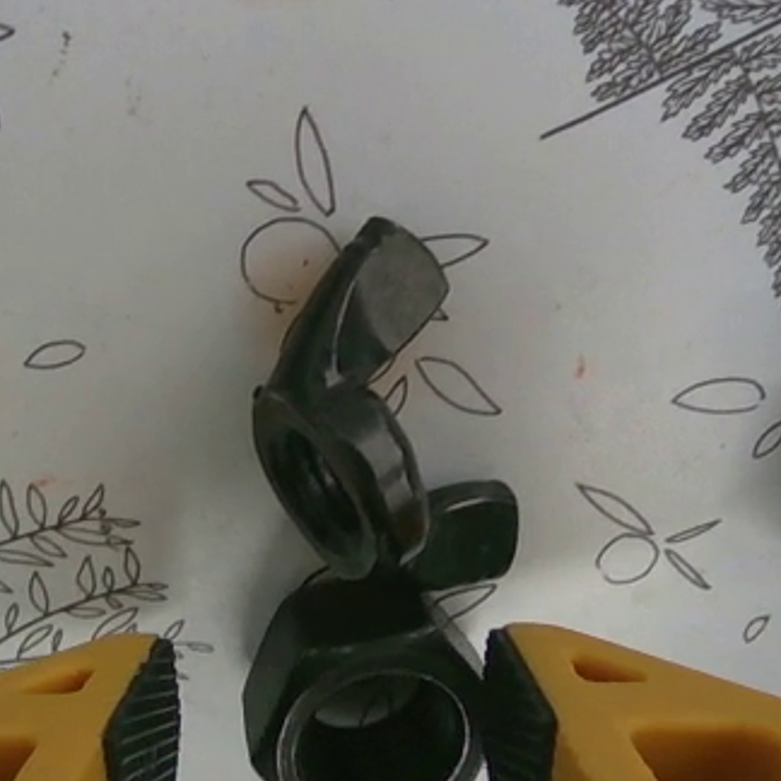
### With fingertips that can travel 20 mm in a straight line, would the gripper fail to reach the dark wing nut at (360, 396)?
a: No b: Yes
b

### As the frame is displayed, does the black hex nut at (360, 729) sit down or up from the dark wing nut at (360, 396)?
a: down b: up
a

